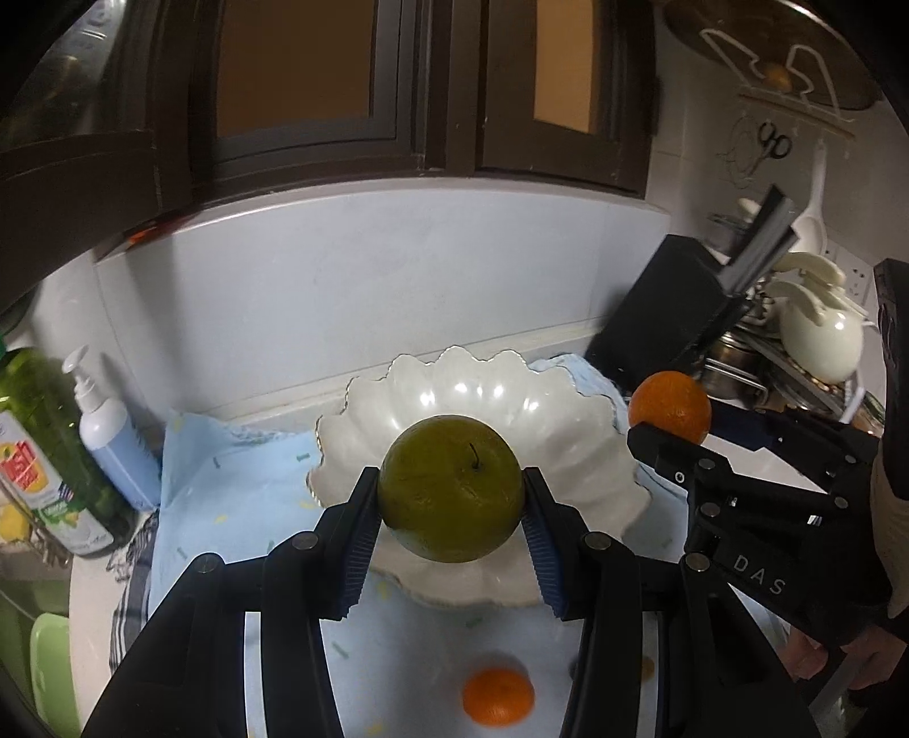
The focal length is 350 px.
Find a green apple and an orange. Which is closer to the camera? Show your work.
Green apple: pixel (449, 477), depth ≈ 9.2 cm
Orange: pixel (667, 401), depth ≈ 13.9 cm
Depths: 9.2 < 13.9
Closer: green apple
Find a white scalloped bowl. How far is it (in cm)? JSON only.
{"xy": [560, 431], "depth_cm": 35.0}
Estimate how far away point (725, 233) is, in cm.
37.2
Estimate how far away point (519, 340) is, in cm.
45.4
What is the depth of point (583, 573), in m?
0.07
